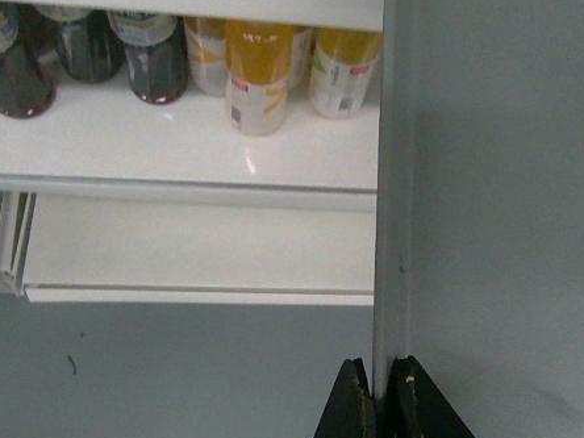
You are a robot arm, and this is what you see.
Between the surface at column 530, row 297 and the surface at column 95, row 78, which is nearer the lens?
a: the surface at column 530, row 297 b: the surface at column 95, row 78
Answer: a
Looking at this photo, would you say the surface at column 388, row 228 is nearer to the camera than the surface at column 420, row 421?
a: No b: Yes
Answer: a
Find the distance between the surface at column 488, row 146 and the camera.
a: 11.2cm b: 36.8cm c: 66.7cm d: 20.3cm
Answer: a
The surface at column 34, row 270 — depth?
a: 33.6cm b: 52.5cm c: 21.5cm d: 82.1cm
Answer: d
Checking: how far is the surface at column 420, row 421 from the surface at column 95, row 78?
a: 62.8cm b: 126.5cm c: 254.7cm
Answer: a
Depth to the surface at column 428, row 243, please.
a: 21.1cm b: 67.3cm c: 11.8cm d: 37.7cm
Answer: c
